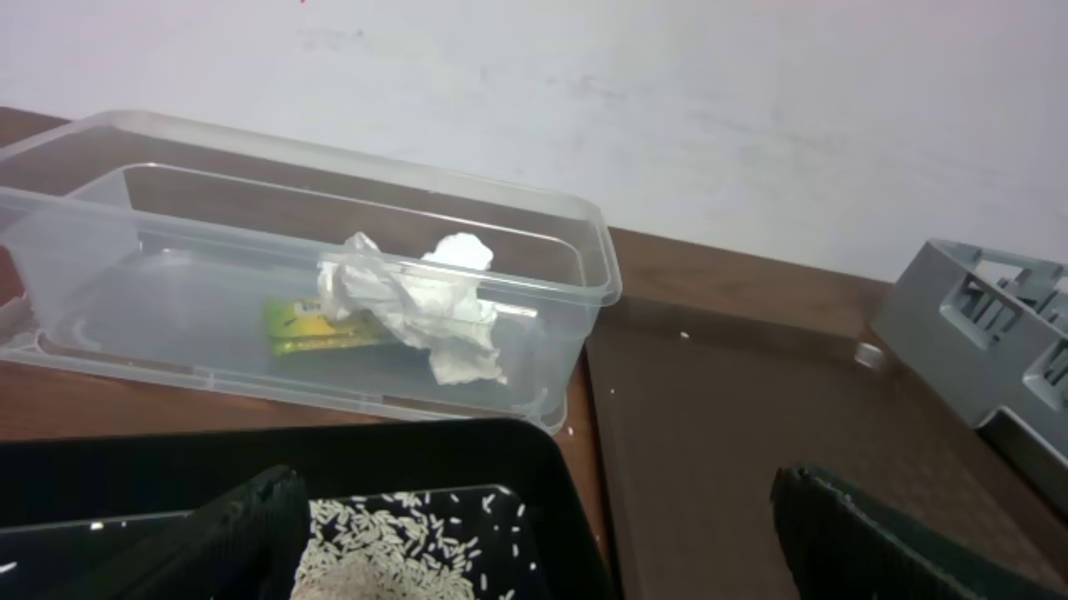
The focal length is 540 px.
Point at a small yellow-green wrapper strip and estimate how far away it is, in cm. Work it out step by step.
Location: (319, 327)
Opposite edges: (267, 329), (371, 318)
Size in pixels = √((371 - 267)² + (329 - 318)²) = 105 px
True size ≈ 5.6 cm
Depth = focal length · true size / size in pixels = 540 · 5.6 / 105 = 28.8 cm
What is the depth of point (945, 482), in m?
0.369
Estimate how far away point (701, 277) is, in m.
0.561
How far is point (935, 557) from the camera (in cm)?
6.0
